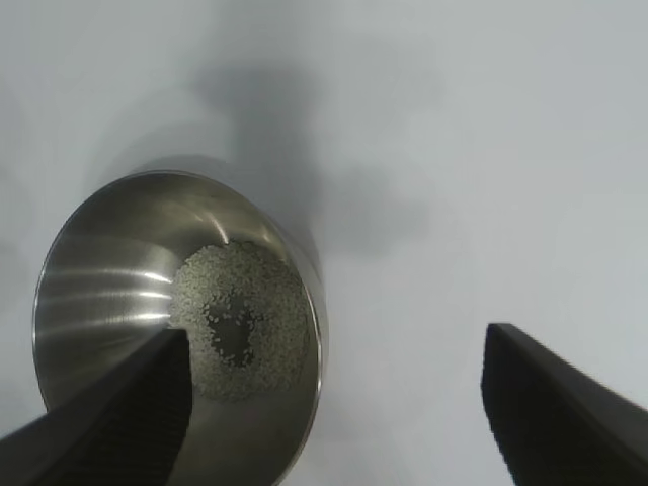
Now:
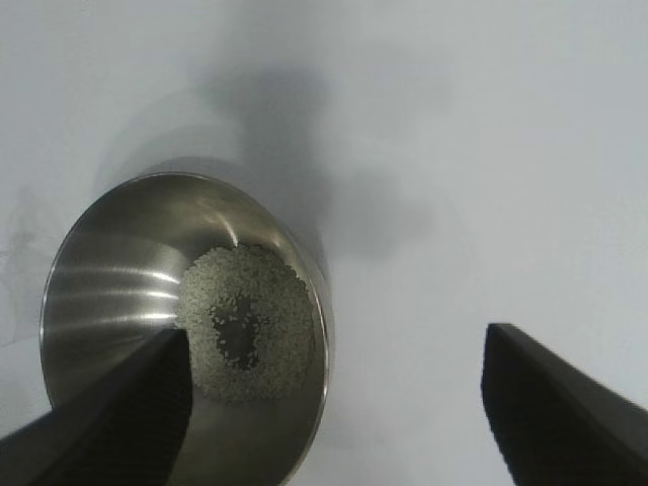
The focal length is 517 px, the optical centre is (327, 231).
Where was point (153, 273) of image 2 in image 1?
[145, 274]
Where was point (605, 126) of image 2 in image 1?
[592, 113]
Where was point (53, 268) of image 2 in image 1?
[43, 272]
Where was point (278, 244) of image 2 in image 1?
[270, 240]
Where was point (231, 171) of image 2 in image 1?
[220, 169]
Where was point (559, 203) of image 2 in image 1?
[548, 191]
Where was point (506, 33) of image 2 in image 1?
[492, 23]
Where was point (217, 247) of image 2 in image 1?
[208, 245]
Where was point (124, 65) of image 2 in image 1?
[109, 64]
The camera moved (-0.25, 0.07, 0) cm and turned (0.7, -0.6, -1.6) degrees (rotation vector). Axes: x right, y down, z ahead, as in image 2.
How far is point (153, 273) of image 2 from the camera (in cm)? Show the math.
Match in image 1: (145, 274)
Lens distortion: small
Without the rotation = (145, 274) rotated by (-0.7, 0.6, 1.6) degrees = (150, 275)
Parallax in x = 150 - 153 = -3 px, too small to triangulate
Estimated depth: about 38.2 cm
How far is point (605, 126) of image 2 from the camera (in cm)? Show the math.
Match in image 1: (592, 113)
Lens distortion: small
Without the rotation = (592, 113) rotated by (-0.7, 0.6, 1.6) degrees = (601, 127)
Parallax in x = 601 - 605 = -4 px, too small to triangulate
Estimated depth: about 32.0 cm
